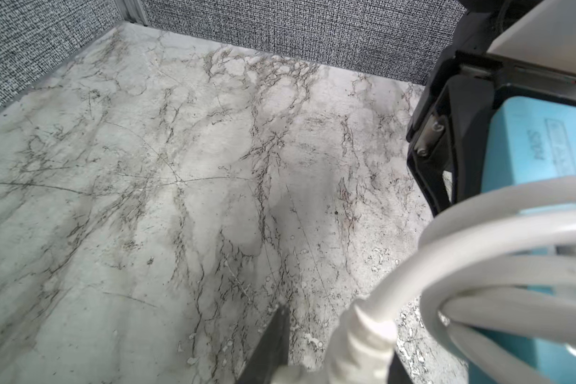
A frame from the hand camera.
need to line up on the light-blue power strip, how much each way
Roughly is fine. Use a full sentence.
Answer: The end effector points straight at the light-blue power strip after shifting 8 cm right and 6 cm up.
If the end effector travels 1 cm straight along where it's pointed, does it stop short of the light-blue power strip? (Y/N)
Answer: Y
